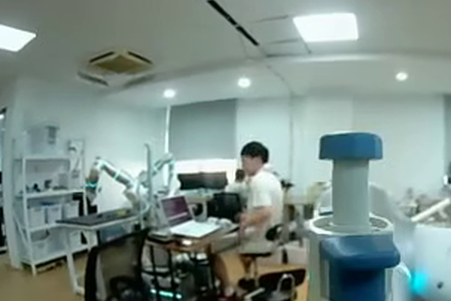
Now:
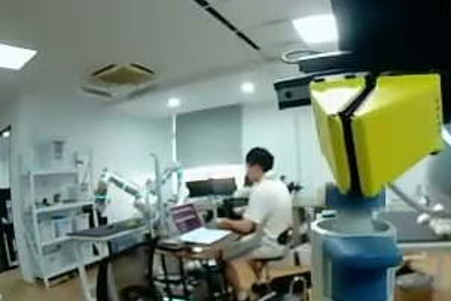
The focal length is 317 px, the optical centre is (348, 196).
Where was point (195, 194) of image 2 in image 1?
[186, 187]
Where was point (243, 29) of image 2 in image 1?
[243, 23]
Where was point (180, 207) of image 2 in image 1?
[171, 199]
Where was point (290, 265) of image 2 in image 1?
[279, 262]
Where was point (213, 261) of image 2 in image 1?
[202, 255]
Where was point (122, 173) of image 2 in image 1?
[115, 162]
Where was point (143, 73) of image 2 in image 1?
[140, 63]
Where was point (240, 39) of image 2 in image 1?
[239, 33]
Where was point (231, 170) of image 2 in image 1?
[222, 164]
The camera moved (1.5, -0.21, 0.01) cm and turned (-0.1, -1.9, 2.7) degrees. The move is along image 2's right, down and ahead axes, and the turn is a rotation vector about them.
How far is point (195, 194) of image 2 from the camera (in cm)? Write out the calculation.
Same point in image 1: (186, 187)
Lens distortion: too large to triangulate
Depth ≈ 549.7 cm
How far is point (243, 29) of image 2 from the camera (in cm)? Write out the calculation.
Same point in image 1: (243, 23)
Lens distortion: too large to triangulate
Depth ≈ 271.1 cm
